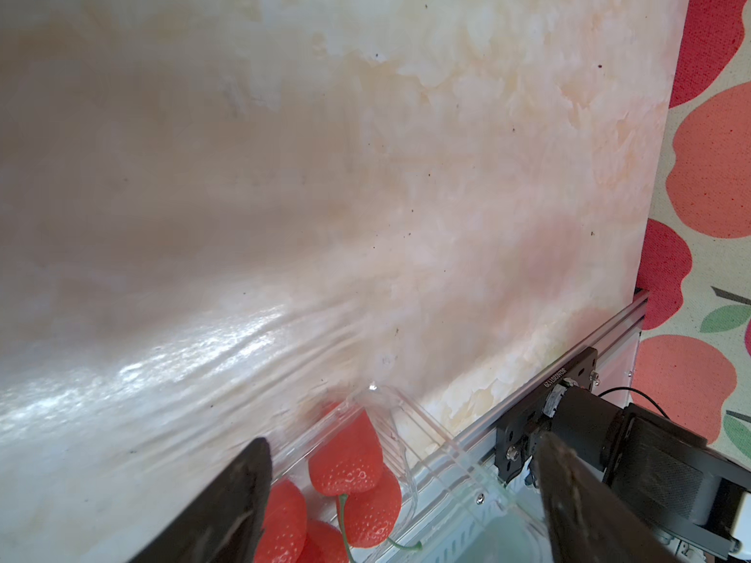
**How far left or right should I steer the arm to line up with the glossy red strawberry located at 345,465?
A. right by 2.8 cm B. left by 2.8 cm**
B

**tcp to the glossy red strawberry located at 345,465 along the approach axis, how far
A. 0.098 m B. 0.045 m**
B

